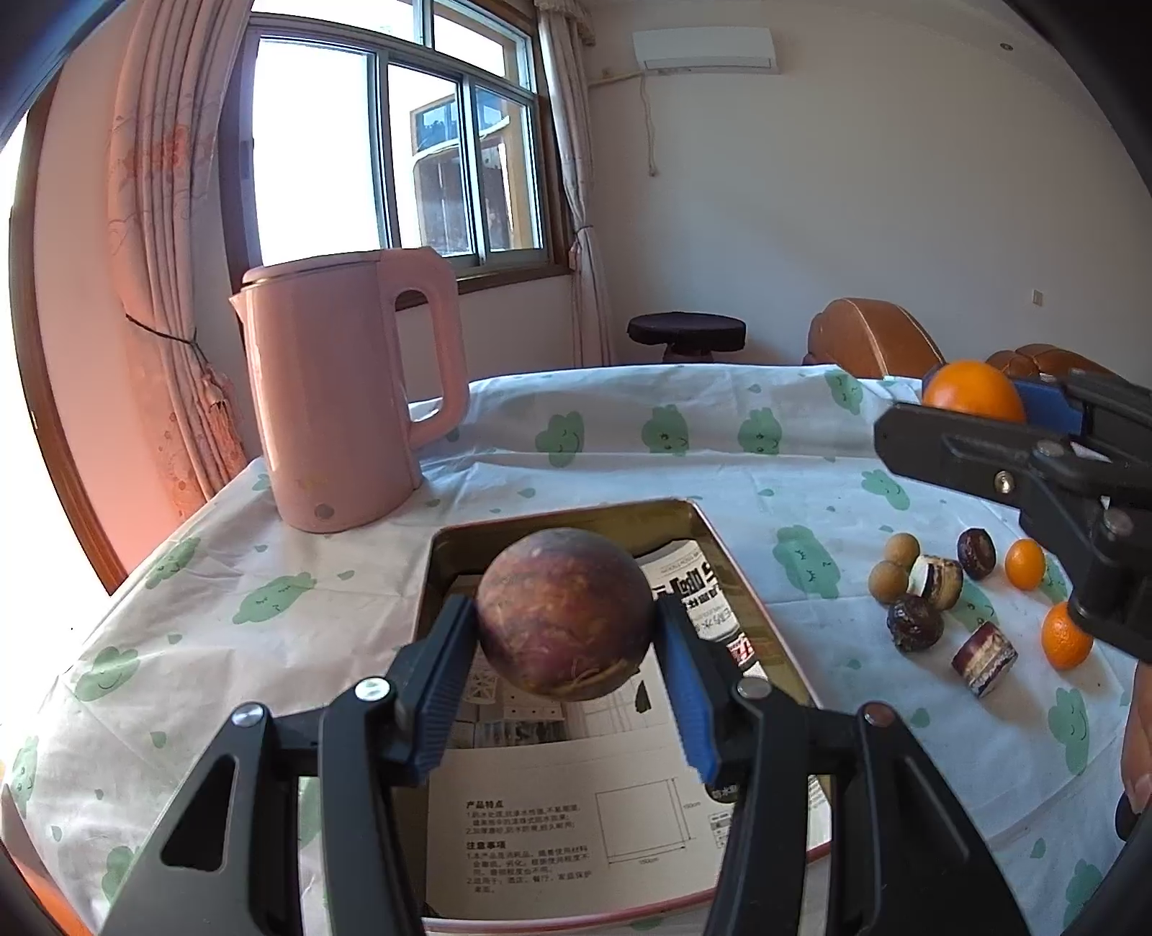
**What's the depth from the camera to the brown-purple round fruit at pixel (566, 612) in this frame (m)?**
Roughly 0.097 metres

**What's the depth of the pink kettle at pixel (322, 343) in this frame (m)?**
Roughly 0.269 metres

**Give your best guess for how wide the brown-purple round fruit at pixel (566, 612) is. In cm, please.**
Roughly 4.4 centimetres

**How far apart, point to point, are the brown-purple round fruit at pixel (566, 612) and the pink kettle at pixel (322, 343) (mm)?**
Roughly 279 millimetres

